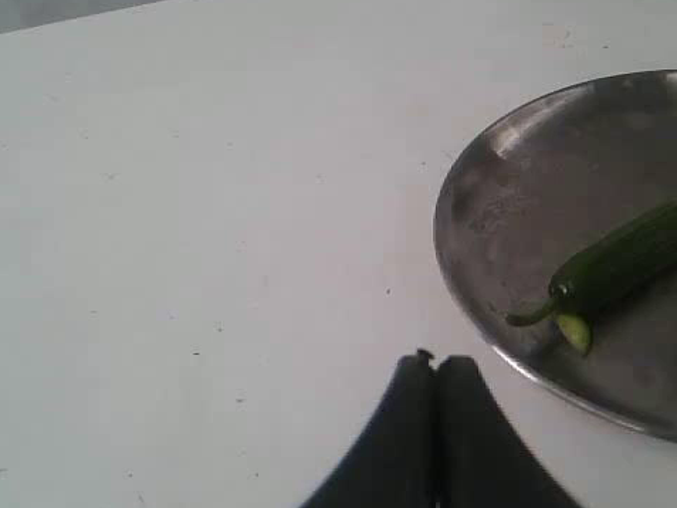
left or right to line up w/ the green vegetable at (666,234)? Right.
How much does the wrist need to advance for the fingertips to be even with the green vegetable at (666,234) in cm? Approximately 19.0 cm.
